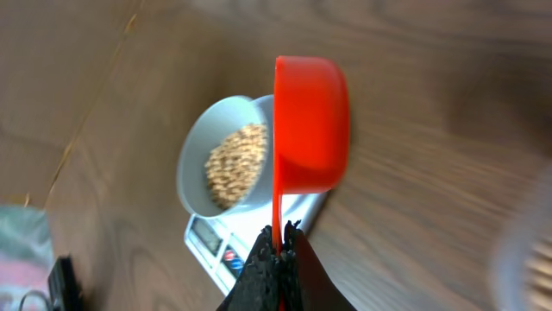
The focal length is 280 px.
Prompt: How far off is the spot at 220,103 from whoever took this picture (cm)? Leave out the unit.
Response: 28.8

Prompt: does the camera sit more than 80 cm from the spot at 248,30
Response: Nope.

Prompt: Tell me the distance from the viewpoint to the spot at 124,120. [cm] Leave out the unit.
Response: 66.5

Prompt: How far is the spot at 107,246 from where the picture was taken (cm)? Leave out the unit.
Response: 53.5

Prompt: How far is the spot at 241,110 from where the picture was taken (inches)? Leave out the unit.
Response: 11.4

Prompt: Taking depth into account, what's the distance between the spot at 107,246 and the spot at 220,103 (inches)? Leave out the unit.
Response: 16.9

